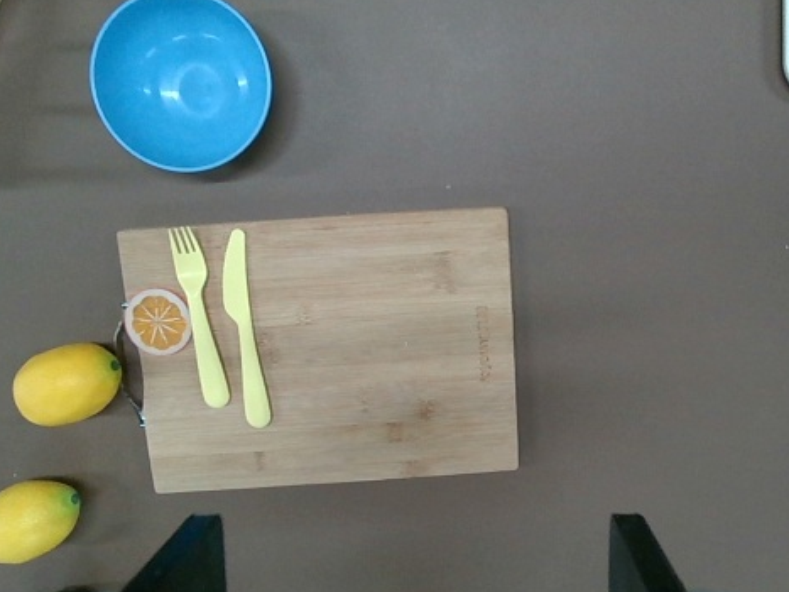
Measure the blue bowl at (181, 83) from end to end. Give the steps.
Real size ≈ 13.6 cm
Edge pixels: (113, 13), (247, 147)
Size in the image = √((247 - 113)² + (147 - 13)²) = 190 px
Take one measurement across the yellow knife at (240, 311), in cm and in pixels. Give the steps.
Real size ≈ 16.6 cm
Edge pixels: (229, 240), (258, 427)
Size in the image = √((258 - 229)² + (427 - 240)²) = 189 px
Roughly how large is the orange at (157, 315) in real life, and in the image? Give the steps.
Real size ≈ 5.7 cm
Edge pixels: (157, 288), (157, 354)
Size in the image = 354 - 288 = 66 px
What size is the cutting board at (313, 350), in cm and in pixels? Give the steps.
Real size ≈ 32.5 cm
Edge pixels: (140, 361), (511, 339)
Size in the image = √((511 - 140)² + (361 - 339)²) = 372 px
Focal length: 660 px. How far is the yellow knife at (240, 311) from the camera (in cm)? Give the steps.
Distance = focal length × real size / size in the image = 660 × 16.6 / 189 = 58.0 cm
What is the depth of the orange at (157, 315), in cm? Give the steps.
Distance = focal length × real size / size in the image = 660 × 5.7 / 66 = 57.0 cm
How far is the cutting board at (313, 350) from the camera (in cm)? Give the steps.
Distance = focal length × real size / size in the image = 660 × 32.5 / 372 = 57.7 cm
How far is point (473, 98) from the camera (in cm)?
55.5
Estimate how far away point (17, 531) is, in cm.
54.0
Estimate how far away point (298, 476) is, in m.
0.592
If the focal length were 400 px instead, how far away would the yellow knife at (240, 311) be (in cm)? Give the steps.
Distance = focal length × real size / size in the image = 400 × 16.6 / 189 = 35.1 cm
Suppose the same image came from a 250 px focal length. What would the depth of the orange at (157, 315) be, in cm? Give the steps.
Distance = focal length × real size / size in the image = 250 × 5.7 / 66 = 21.6 cm
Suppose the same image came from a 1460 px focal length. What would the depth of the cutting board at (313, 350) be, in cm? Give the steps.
Distance = focal length × real size / size in the image = 1460 × 32.5 / 372 = 127.6 cm
